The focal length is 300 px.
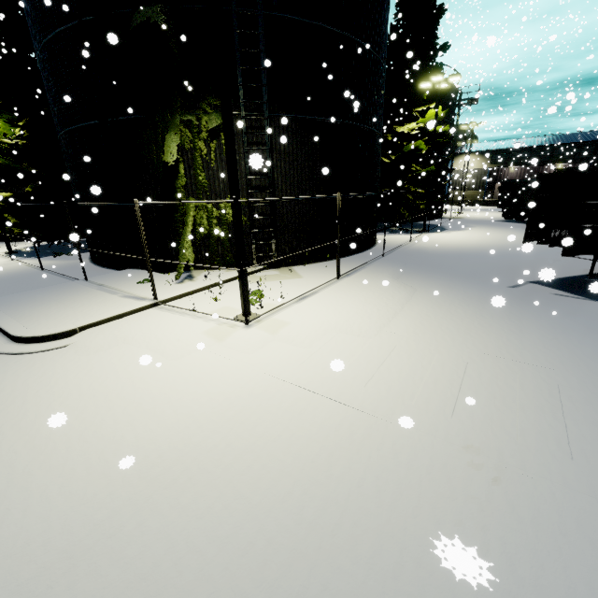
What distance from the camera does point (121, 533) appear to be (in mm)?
3145

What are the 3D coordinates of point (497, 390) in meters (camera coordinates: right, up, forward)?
(3.42, -1.57, 5.14)

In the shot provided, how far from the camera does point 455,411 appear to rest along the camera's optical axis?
4691 mm

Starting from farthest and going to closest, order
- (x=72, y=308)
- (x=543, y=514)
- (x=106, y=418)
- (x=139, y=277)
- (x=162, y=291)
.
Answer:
(x=139, y=277), (x=162, y=291), (x=72, y=308), (x=106, y=418), (x=543, y=514)

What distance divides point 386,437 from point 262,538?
6.75ft

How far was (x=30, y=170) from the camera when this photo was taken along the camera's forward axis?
17672 mm

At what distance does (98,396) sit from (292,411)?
11.5 feet

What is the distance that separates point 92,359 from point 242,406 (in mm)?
4004

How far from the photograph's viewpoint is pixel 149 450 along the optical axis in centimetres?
414

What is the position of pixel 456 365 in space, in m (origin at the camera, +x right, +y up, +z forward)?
(3.10, -1.31, 5.88)

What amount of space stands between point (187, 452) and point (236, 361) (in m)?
2.37

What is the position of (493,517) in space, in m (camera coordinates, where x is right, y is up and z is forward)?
(2.07, -2.32, 3.18)

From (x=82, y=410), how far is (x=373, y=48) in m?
17.4

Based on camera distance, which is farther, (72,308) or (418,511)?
(72,308)

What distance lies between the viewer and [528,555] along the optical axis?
112 inches

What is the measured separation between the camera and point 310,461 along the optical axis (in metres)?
3.91

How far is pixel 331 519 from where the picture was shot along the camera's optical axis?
321cm

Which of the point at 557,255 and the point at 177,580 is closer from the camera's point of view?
the point at 177,580

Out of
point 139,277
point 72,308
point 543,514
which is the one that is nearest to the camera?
point 543,514

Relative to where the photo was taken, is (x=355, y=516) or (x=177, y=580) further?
(x=355, y=516)

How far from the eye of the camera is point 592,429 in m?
4.26

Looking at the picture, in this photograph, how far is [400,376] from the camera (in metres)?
5.62

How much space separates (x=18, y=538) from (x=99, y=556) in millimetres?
974
